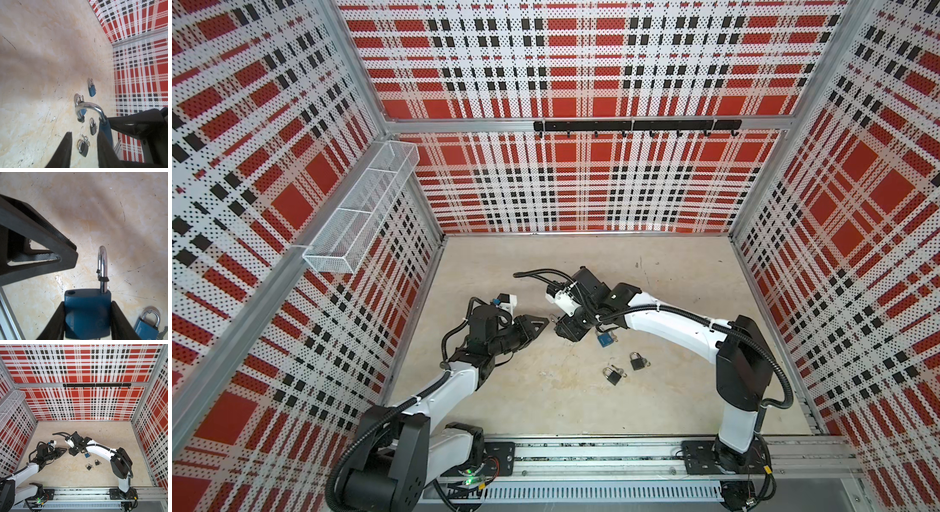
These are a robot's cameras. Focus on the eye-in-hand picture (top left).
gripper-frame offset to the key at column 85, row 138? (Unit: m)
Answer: Right: 0.006 metres, then down: 0.209 metres, then forward: 0.143 metres.
